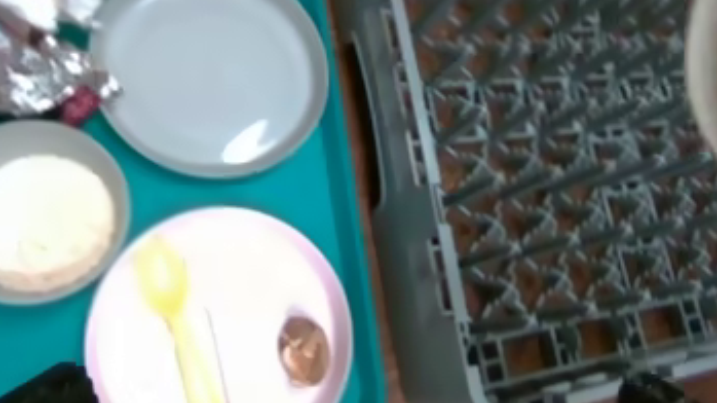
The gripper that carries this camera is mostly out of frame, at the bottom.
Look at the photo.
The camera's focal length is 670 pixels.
the red-and-silver foil wrapper at [11, 70] left/right from fingers: left: 23.9 cm
the red-and-silver foil wrapper at [11, 70] forward offset from the jaw tips along the tool axis: 36.9 cm
jaw tip to the yellow utensil at [161, 270] distance: 40.7 cm
side offset from the gripper to the grey bowl at [19, 138]: left: 23.0 cm
remaining stroke from the jaw tips to the grey bowl at [19, 138]: 34.1 cm
